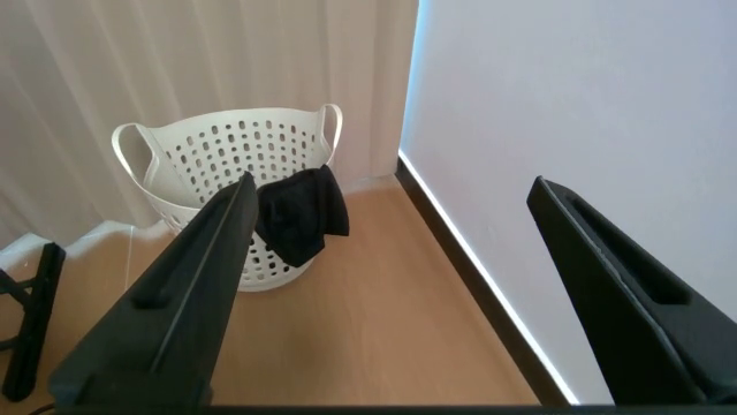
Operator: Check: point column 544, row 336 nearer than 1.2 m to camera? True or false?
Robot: true
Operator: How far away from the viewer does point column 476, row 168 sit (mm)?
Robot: 837 mm
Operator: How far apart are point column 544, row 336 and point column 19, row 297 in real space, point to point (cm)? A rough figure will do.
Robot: 112 cm
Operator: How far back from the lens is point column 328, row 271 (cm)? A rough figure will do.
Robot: 100 cm
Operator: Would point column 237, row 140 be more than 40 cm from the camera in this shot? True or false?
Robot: true
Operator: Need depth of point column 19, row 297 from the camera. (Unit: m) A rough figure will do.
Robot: 0.81 m
